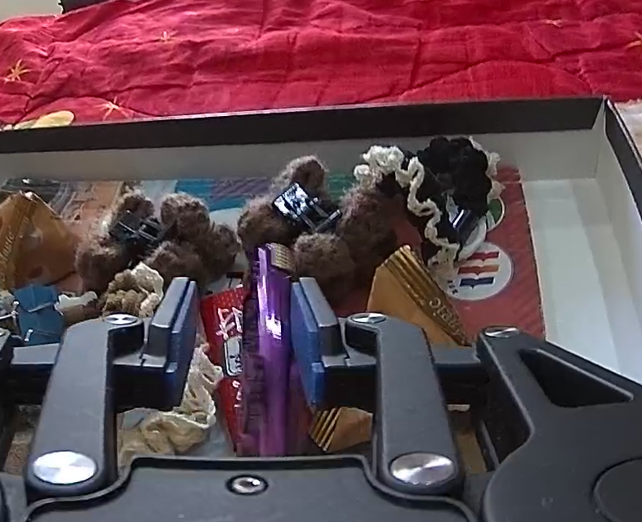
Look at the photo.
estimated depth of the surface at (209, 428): 180 millimetres
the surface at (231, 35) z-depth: 408 millimetres
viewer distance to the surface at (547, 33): 357 millimetres
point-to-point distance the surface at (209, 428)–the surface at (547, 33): 320 millimetres
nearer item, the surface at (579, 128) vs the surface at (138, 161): the surface at (579, 128)
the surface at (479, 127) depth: 248 millimetres
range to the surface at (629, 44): 324 millimetres
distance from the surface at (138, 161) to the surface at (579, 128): 205 millimetres
